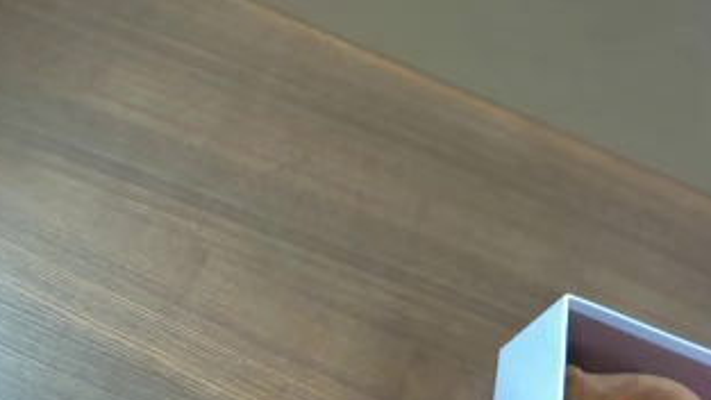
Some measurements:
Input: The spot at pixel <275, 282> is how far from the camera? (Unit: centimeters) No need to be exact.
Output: 54
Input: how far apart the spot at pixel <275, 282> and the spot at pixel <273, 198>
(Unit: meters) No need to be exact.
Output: 0.07
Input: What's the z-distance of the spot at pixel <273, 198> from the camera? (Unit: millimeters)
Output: 580
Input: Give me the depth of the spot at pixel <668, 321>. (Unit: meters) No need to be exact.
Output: 0.63
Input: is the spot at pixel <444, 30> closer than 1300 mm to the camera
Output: yes
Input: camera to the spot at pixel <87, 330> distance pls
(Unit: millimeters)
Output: 469
